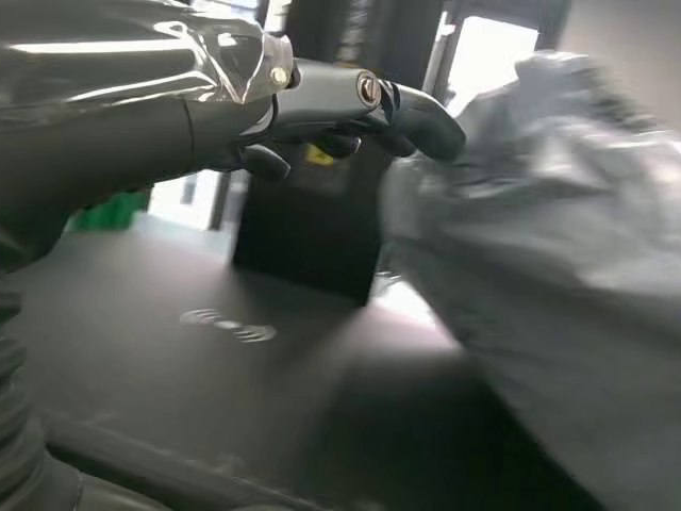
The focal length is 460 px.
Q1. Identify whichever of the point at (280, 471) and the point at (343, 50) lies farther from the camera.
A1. The point at (343, 50).

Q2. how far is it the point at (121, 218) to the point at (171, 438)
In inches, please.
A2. About 17.1 in.

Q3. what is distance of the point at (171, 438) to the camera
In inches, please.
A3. About 6.5 in.

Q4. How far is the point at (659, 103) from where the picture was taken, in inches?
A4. About 109.0 in.

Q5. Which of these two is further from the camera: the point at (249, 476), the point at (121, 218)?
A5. The point at (121, 218).

